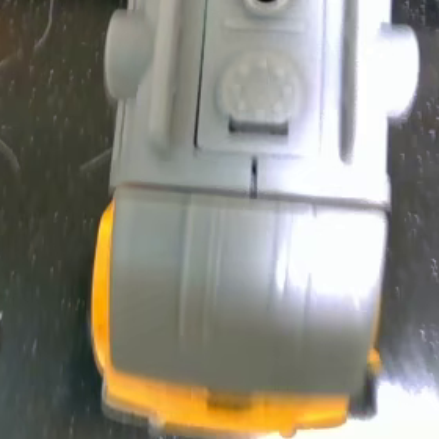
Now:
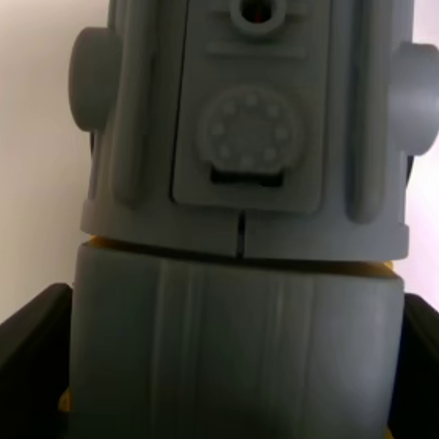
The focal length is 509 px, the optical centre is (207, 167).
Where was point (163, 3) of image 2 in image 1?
moved
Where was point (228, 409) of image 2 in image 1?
moved
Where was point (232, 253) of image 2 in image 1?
moved
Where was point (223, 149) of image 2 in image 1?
moved
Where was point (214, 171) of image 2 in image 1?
moved
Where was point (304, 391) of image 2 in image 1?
moved
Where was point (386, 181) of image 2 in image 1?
moved
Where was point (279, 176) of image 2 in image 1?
moved
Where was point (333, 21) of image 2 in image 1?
moved
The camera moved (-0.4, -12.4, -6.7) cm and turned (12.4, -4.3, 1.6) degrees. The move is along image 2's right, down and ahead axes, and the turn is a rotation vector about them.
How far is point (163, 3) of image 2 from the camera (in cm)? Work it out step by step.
Same point in image 1: it moved, so can't triangulate
Depth ≈ 7.2 cm
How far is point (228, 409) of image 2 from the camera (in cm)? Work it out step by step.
Same point in image 1: it moved, so can't triangulate
Depth ≈ 6.4 cm
